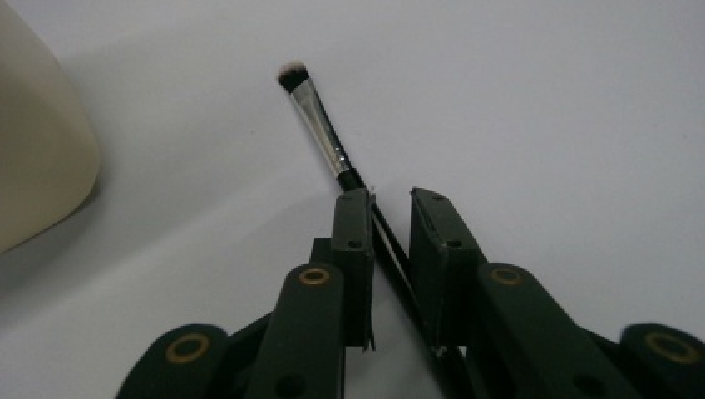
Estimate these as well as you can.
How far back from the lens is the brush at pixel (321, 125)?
From the viewpoint of this photo, the brush at pixel (321, 125) is 12.6 cm away.
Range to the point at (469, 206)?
In this image, the depth of the point at (469, 206) is roughly 11.4 cm.
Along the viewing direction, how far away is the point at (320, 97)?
The photo places the point at (320, 97) at a depth of 13.2 cm.
